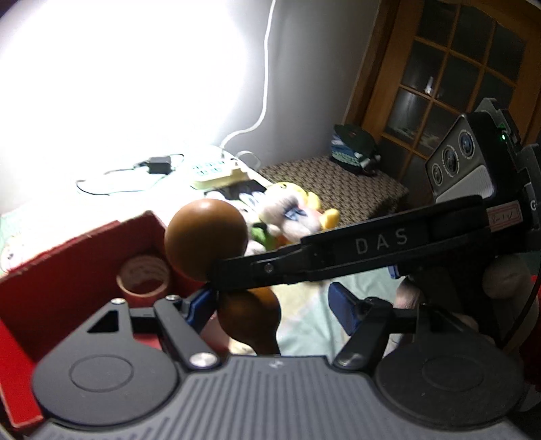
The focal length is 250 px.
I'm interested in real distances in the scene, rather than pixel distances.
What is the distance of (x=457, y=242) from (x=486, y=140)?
0.075m

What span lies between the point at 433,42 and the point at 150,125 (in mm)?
1610

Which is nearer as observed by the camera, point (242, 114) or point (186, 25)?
point (186, 25)

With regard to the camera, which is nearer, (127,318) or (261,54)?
(127,318)

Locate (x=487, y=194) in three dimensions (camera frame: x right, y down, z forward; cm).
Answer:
(11.1, -1.6, 10.0)

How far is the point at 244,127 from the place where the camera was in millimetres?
931

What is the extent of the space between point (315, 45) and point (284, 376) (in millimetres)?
1200

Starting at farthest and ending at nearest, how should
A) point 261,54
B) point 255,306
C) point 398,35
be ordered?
point 398,35 → point 261,54 → point 255,306

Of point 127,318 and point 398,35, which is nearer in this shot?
point 127,318

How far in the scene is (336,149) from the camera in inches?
52.06

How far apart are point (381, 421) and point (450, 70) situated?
173.5 cm

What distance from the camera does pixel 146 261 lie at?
36.4cm

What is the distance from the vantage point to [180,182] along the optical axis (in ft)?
2.111

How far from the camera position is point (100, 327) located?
0.226 feet

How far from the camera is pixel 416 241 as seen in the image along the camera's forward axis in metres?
0.084

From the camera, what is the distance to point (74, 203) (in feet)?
1.564

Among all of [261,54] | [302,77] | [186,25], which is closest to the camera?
[186,25]

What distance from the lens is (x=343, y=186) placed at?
115.1 cm

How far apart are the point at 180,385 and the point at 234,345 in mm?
325

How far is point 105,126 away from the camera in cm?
52.7

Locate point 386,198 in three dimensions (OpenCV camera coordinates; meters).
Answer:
(0.535, -0.134, 1.177)

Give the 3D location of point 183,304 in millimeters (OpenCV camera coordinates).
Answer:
(-44, 36, 104)

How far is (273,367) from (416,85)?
1.709 metres
